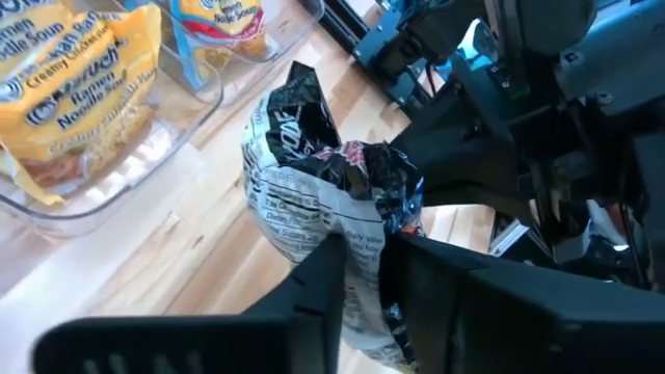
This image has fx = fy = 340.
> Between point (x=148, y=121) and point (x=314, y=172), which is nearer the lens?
Point (x=314, y=172).
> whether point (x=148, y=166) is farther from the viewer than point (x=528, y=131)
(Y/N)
Y.
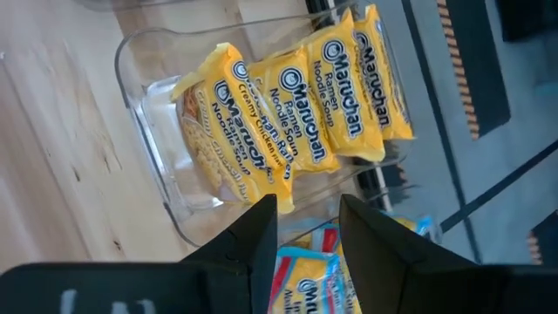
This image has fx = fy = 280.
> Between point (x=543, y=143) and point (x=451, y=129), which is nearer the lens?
Point (x=451, y=129).
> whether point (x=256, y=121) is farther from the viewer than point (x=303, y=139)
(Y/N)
N.
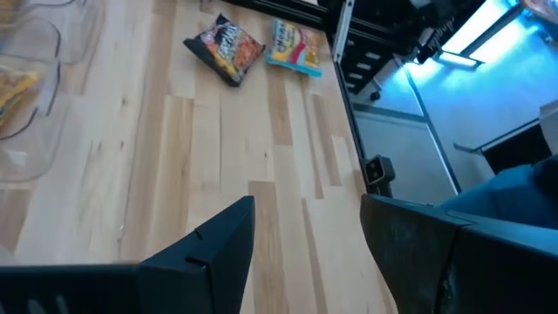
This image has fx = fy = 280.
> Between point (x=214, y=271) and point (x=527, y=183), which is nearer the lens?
Point (x=214, y=271).
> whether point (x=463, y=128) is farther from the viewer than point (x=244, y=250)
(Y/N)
Y.
